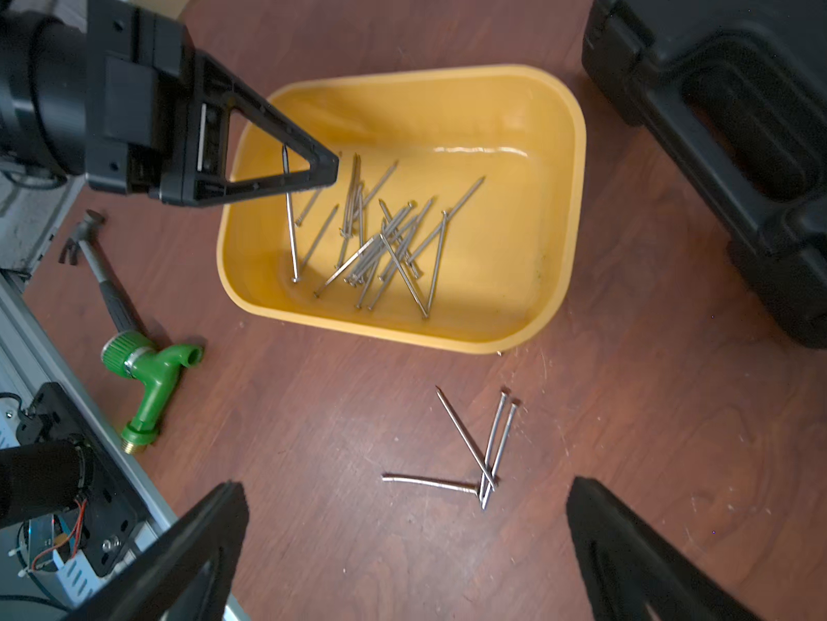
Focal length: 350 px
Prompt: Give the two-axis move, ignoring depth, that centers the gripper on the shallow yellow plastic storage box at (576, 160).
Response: 0.093 meters right / 0.068 meters up

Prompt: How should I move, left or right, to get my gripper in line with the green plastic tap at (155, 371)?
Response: left

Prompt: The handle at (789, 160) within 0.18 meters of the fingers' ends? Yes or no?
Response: no

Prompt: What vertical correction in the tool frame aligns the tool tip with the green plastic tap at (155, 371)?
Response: 0.108 meters down

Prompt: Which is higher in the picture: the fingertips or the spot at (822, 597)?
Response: the fingertips

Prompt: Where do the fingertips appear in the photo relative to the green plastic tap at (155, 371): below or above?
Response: below

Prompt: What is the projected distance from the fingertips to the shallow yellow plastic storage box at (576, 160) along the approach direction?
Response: 0.149 meters

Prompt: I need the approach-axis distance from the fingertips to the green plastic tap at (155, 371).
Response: 0.199 meters

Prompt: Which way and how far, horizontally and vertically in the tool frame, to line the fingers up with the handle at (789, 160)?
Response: 0.201 meters right / 0.069 meters up

